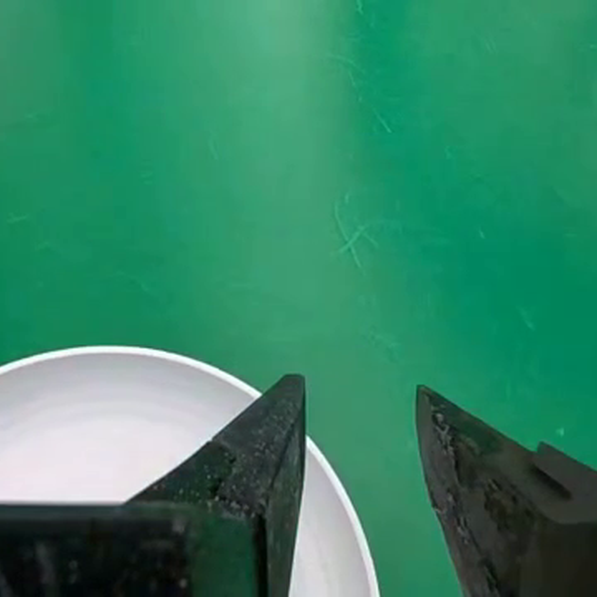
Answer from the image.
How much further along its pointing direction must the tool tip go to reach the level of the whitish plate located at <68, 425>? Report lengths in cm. Roughly 9 cm.
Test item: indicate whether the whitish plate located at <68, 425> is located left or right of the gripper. Left, no doubt.
